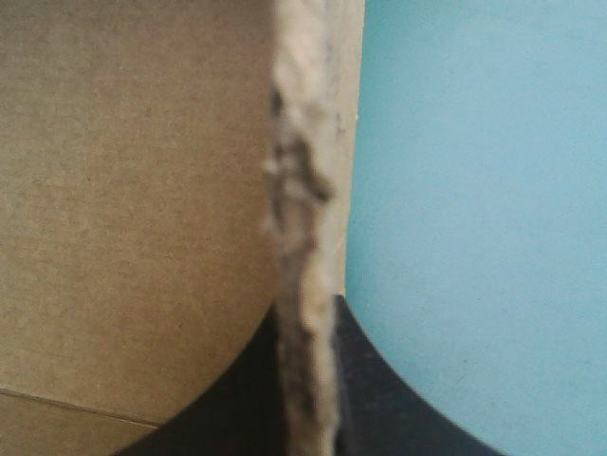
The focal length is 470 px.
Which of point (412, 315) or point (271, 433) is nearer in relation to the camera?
point (271, 433)

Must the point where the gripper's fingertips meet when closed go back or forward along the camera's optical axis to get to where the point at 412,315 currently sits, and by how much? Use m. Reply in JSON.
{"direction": "forward", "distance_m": 0.179}

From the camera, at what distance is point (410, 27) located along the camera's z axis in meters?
0.368

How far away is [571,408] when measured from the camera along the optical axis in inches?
10.85

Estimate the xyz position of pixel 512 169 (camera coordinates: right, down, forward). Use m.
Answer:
(0.144, -0.025, 0.323)

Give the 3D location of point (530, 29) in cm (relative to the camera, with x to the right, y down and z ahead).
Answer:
(17.1, -13.2, 35.5)

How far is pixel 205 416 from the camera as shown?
68mm

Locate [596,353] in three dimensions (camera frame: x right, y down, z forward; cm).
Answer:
(17.6, 8.9, 28.3)

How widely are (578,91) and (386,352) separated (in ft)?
0.747

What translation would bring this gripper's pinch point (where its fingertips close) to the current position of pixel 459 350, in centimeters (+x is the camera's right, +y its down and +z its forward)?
(9.6, 5.7, 17.0)

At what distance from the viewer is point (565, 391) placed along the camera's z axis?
0.915ft

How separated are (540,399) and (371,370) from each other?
24.8 cm

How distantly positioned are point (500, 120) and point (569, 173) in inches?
2.27

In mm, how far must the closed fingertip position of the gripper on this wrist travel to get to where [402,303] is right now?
195

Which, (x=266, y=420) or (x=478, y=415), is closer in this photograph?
(x=266, y=420)

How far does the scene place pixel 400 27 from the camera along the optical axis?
14.53 inches

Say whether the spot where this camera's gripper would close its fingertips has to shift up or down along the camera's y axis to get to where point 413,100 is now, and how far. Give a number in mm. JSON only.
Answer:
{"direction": "up", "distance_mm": 110}

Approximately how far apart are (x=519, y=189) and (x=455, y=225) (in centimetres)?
5.0

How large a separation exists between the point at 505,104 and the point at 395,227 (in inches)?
4.75

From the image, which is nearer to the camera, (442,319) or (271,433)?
(271,433)

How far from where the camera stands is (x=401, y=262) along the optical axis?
31.2 cm

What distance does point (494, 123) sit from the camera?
0.335 metres

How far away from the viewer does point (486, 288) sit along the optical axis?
0.988ft

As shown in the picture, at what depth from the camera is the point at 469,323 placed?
29.6cm

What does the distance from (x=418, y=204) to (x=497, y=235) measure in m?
0.054
